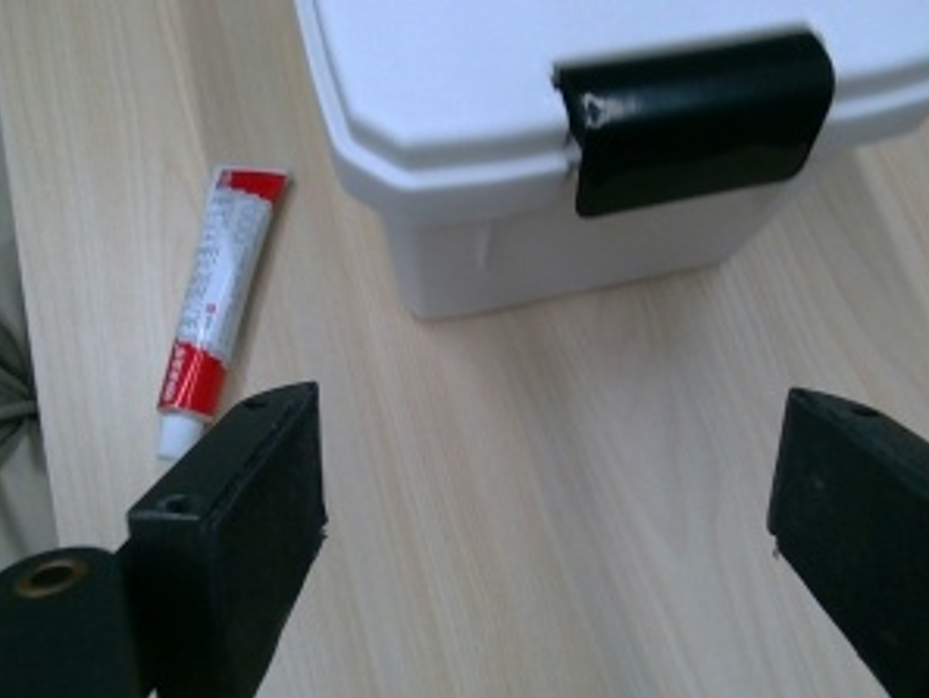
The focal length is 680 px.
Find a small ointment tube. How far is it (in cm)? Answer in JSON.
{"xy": [245, 189], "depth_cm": 29.8}
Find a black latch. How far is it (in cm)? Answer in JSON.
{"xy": [695, 123], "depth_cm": 16.6}
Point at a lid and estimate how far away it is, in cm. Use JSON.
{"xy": [433, 70], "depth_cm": 16.1}
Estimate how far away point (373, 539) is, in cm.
27.1
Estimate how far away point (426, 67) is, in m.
0.161
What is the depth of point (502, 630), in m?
0.265
